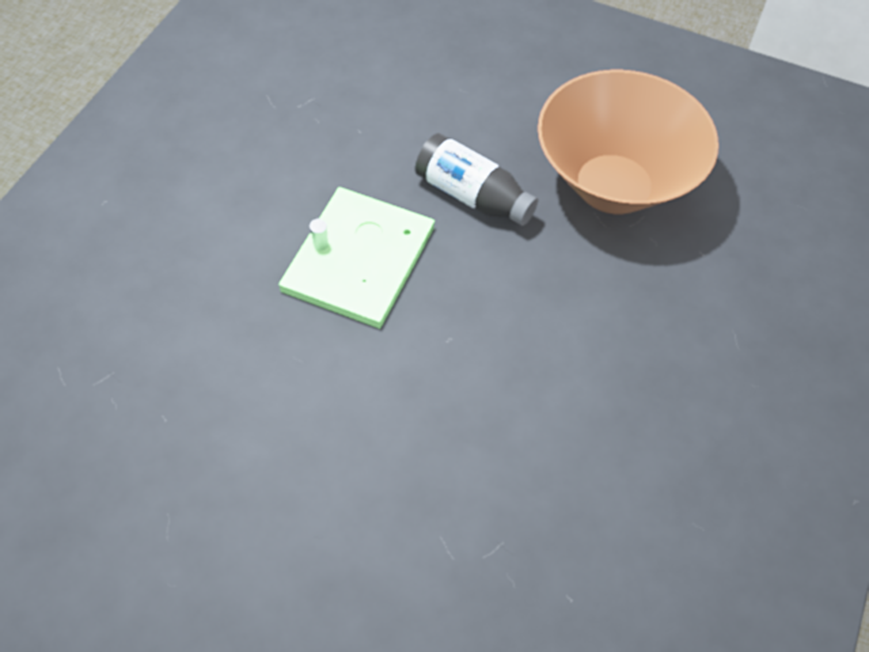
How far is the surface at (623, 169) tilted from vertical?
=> 90 degrees
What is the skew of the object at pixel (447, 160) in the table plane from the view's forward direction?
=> 56 degrees
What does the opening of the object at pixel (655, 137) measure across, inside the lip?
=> 0.17 meters
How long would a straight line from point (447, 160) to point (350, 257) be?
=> 0.14 meters
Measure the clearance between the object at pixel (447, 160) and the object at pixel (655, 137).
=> 0.03 meters
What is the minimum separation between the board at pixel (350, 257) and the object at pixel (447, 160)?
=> 0.03 meters
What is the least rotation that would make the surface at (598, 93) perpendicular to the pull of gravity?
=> 58 degrees
